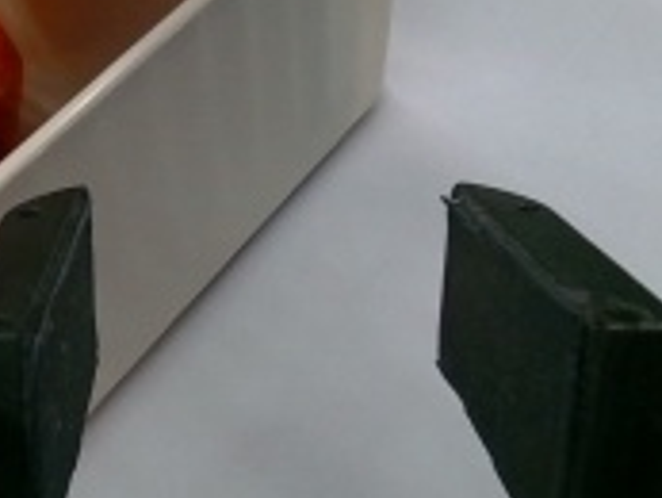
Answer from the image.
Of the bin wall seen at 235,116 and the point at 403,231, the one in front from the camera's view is the bin wall seen at 235,116.
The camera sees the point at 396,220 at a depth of 0.232 metres.
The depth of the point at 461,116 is 0.254 metres.
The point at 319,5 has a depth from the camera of 0.189 metres.
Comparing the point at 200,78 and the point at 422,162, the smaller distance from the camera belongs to the point at 200,78.
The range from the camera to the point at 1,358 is 0.068 metres.
